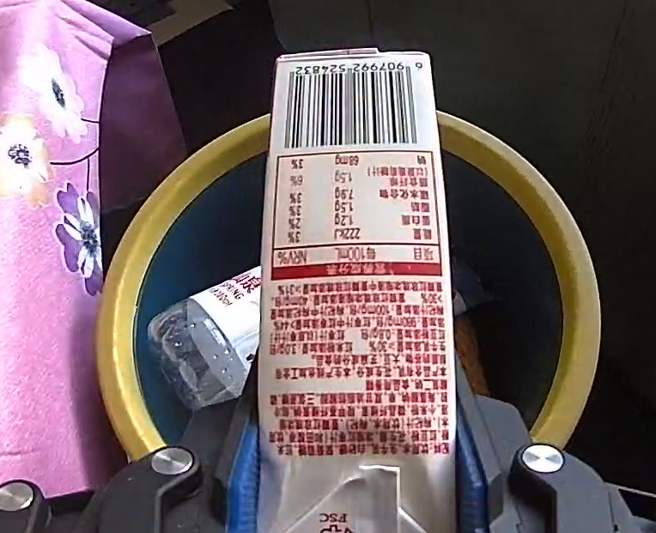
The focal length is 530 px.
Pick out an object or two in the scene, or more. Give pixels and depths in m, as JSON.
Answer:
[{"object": "round yellow-rimmed bin", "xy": [581, 303], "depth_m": 0.213}, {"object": "rectangular paper carton", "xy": [355, 303], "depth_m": 0.099}]

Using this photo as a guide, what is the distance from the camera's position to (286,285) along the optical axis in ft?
0.333

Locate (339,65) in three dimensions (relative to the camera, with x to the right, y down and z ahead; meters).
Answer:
(0.003, -0.047, 0.118)

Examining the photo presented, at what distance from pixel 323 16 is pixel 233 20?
58.9 centimetres

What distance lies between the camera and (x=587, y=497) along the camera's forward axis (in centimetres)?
6.7

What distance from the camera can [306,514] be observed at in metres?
0.089

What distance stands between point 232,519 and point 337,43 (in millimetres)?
985

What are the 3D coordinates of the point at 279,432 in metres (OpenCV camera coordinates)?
(-0.009, 0.030, 0.094)

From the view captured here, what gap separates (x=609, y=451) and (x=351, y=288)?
2.713 feet

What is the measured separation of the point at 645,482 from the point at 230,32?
143.9 cm

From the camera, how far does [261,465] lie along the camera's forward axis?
92 mm

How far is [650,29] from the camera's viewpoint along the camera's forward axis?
35.9 cm

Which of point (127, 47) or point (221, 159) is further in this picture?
point (127, 47)

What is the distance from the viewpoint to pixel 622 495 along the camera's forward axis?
0.074m

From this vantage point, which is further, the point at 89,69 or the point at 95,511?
the point at 89,69

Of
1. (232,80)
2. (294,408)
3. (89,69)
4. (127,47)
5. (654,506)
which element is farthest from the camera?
(232,80)

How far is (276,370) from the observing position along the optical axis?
9.7 centimetres

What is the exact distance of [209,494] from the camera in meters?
0.077
